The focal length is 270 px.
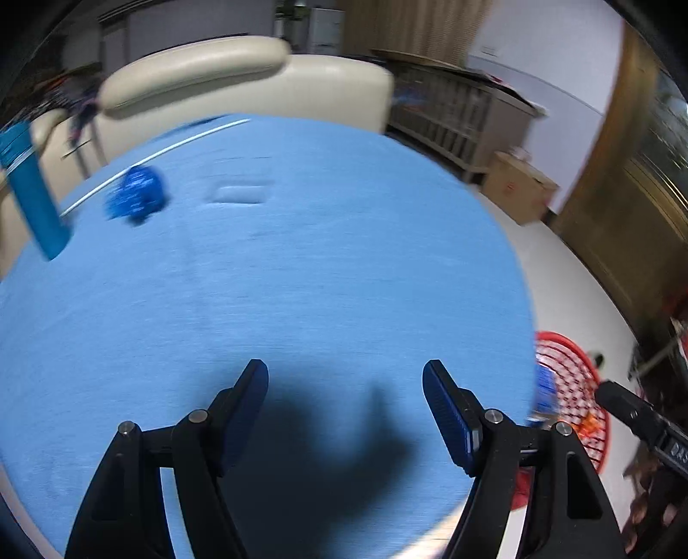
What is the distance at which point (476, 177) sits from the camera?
183.7 cm

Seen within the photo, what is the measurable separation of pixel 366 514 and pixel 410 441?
0.187ft

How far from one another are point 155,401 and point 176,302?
87 mm

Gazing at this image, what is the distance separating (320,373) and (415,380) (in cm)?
6.8

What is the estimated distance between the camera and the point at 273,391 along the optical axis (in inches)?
6.30

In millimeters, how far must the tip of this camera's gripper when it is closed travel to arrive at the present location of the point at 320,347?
57

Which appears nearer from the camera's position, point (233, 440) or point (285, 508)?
point (233, 440)

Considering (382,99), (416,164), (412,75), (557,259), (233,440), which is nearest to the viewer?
(233,440)

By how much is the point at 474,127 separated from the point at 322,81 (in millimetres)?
1410

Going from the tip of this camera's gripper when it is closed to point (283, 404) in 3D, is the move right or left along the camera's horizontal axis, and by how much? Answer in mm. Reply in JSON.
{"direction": "left", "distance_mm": 38}

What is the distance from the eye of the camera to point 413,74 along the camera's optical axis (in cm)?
159.7

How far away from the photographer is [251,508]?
0.11 metres

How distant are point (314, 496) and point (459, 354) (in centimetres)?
14.9

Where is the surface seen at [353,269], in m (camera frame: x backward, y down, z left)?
(-0.236, -0.021, -0.010)

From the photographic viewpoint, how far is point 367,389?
16.9 cm

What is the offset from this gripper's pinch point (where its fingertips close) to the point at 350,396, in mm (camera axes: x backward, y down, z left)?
(-34, 34, -5)

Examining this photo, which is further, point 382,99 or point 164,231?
point 382,99

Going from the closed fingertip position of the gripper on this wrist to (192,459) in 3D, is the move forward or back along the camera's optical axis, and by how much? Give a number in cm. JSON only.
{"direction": "back", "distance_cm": 8.1}

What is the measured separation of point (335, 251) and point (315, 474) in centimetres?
18.9

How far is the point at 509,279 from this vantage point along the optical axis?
10.13 inches

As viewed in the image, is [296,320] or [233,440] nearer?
[233,440]

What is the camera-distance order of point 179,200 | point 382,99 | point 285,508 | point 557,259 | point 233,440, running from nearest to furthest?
point 233,440 → point 285,508 → point 179,200 → point 382,99 → point 557,259

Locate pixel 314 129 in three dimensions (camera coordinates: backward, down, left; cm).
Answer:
(-49.4, -35.7, 6.3)

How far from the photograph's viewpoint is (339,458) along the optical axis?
0.451 ft

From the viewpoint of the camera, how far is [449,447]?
2.87 inches

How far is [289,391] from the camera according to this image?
0.530 feet

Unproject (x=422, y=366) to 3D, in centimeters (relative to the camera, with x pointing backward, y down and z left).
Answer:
(-18.4, 5.5, -5.9)
